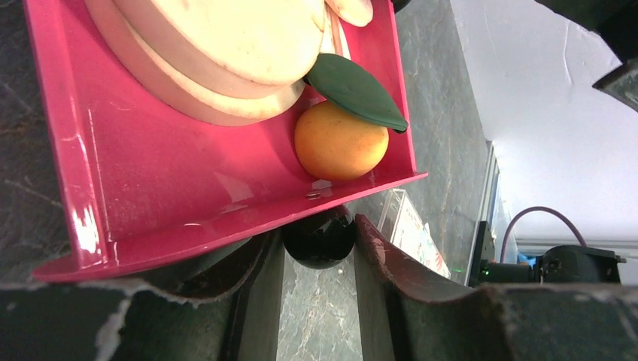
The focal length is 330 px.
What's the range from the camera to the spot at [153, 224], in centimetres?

11.0

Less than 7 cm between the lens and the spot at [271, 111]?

No.

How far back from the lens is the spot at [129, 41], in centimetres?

9.4

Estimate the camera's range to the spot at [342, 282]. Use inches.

8.2

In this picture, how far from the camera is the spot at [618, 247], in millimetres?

668

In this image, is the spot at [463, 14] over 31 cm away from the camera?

Yes.

